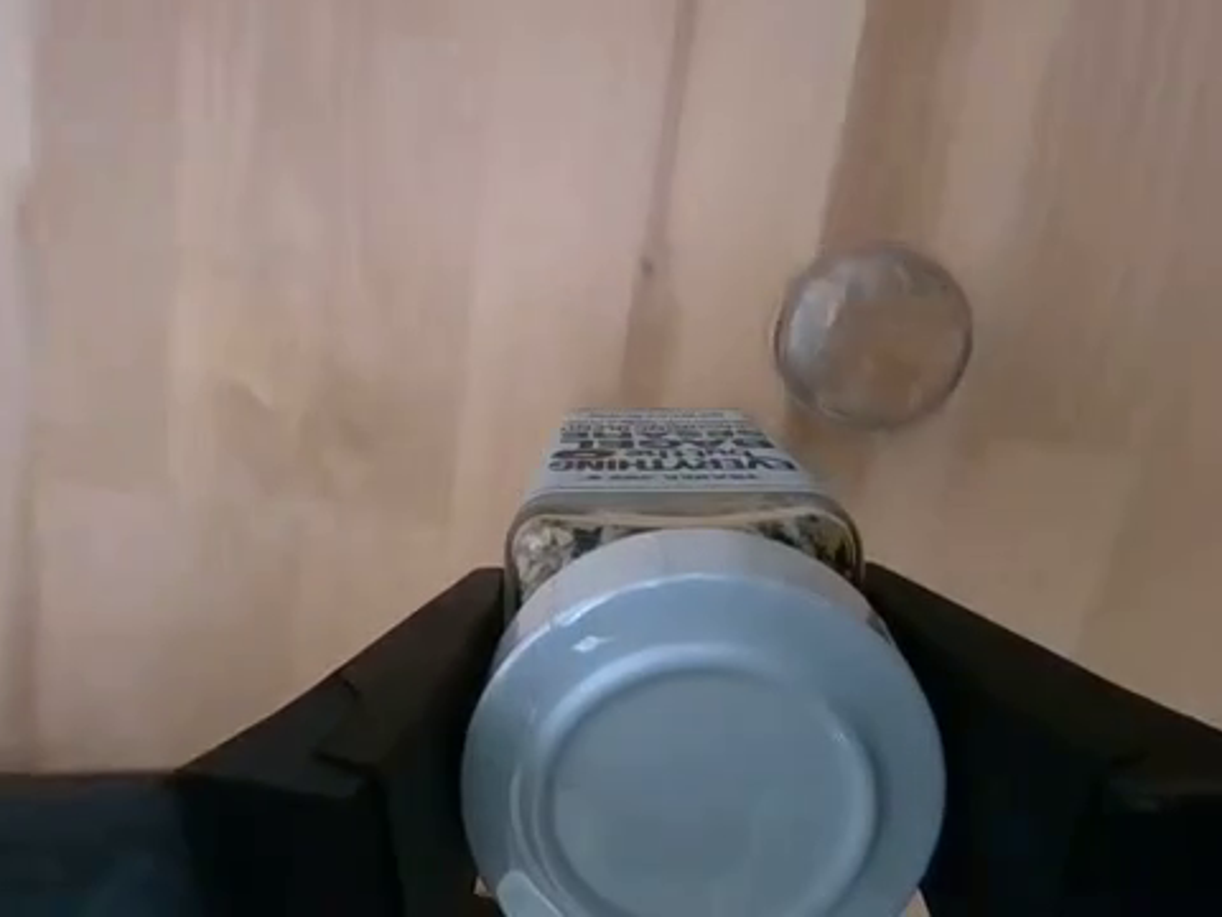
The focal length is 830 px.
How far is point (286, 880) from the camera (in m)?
0.045
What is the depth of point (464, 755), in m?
0.077
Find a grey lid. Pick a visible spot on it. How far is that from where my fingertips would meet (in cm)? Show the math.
Where the fingertips would meet: at (663, 610), depth ≈ 11.0 cm
Grey lid: at (701, 762), depth ≈ 7.3 cm
Forward = object depth − fingertip depth = 7.3 − 11.0 = -3.7 cm
Right of the fingertips ≈ 0.0 cm
Down from the fingertips ≈ 0.7 cm
Total distance = √(forward² + right² + down²) = √((-3.7)² + 0.0² + 0.7²) = 3.8 cm
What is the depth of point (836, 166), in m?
0.214
